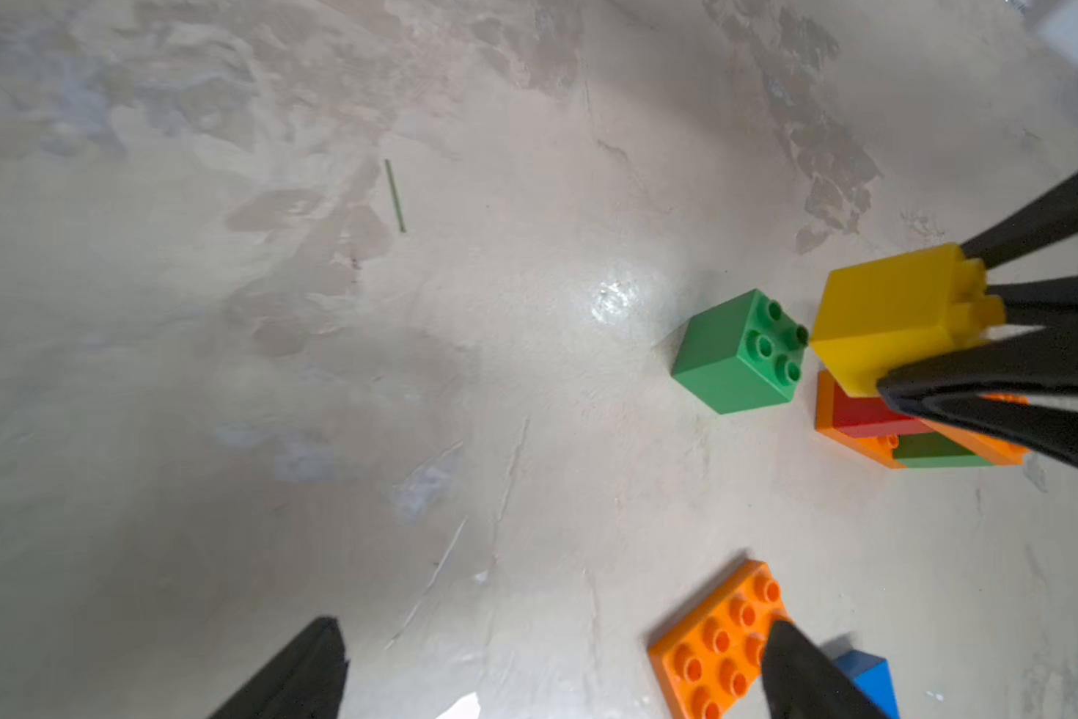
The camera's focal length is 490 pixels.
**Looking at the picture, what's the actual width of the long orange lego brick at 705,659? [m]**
I'd say 0.035 m.

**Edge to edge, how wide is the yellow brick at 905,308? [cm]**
3.4 cm

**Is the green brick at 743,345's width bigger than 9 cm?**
no

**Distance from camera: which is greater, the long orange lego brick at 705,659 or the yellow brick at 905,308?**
The long orange lego brick lies farther out.

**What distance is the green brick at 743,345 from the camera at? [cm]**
18.8 cm from the camera.

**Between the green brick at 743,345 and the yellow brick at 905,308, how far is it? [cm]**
5.2 cm

